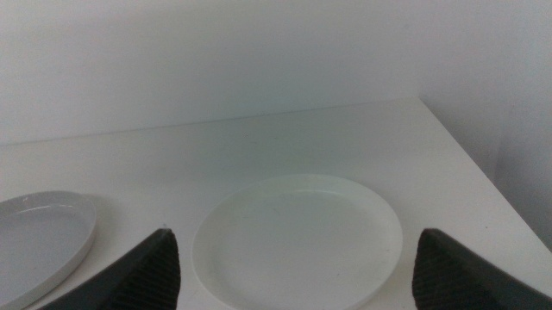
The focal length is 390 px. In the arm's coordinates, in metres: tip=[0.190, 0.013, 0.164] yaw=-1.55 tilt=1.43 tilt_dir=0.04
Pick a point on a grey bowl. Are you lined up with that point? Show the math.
Grey bowl: at (39, 241)
Spot straight below the gripper: below the image
Error right in the image ≈ -0.273 m
Error up in the image ≈ 0.226 m
Image right, in the arm's axes = (cos(yaw), sin(yaw)) = (cos(-1.55), sin(-1.55)) = (0.021, -1.000)
Image up, in the arm's axes = (-sin(yaw), cos(yaw)) = (1.000, 0.021)
Move = error right × image right + error up × image up = -0.273 × (0.021, -1.000) + 0.226 × (1.000, 0.021) = (0.220, 0.278) m
Goal = tip + move = (0.190, 0.013) + (0.220, 0.278) = (0.410, 0.291) m
Distance to move = √(0.220² + 0.278²) = 0.355 m
Lined up (within 0.02 m)? 0.355 ≥ 0.02, so no
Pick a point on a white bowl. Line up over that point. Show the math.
White bowl: at (297, 241)
Spot straight below the gripper: below the image
Error right in the image ≈ -0.003 m
Error up in the image ≈ 0.191 m
Image right, in the arm's axes = (cos(yaw), sin(yaw)) = (cos(-1.55), sin(-1.55)) = (0.021, -1.000)
Image up, in the arm's axes = (-sin(yaw), cos(yaw)) = (1.000, 0.021)
Move = error right × image right + error up × image up = -0.003 × (0.021, -1.000) + 0.191 × (1.000, 0.021) = (0.191, 0.007) m
Goal = tip + move = (0.190, 0.013) + (0.191, 0.007) = (0.381, 0.020) m
Distance to move = √(0.191² + 0.007²) = 0.191 m
Already lined up (within 0.02 m)? 0.191 ≥ 0.02, so no
